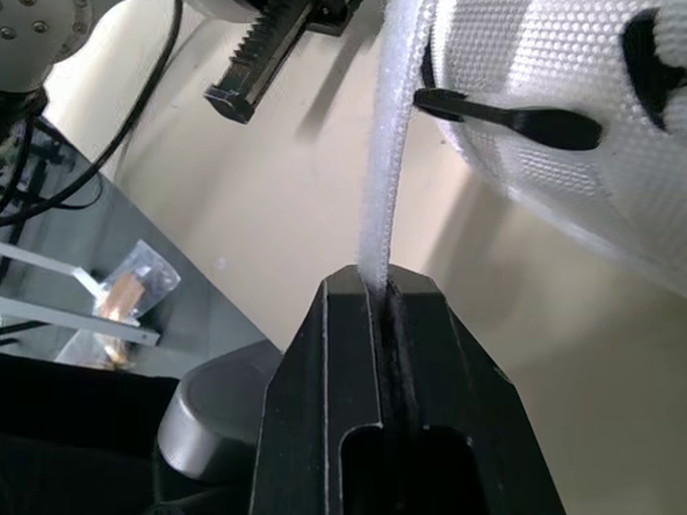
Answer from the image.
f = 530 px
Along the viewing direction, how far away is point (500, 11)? approx. 0.093 meters
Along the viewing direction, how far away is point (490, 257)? approx. 0.138 meters
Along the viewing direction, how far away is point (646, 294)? approx. 0.112 meters
